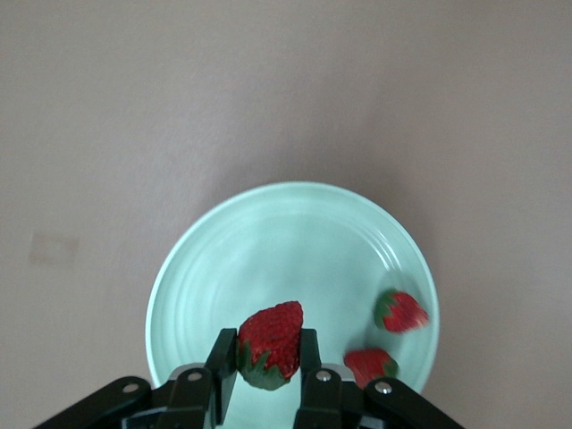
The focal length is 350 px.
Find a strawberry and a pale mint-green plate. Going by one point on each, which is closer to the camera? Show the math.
Strawberry: pixel (269, 335), depth ≈ 14.3 cm
Pale mint-green plate: pixel (316, 245), depth ≈ 24.7 cm
Depths: 14.3 < 24.7
Closer: strawberry
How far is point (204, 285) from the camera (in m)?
0.24
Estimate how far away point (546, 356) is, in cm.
28.2
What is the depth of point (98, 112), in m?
0.23
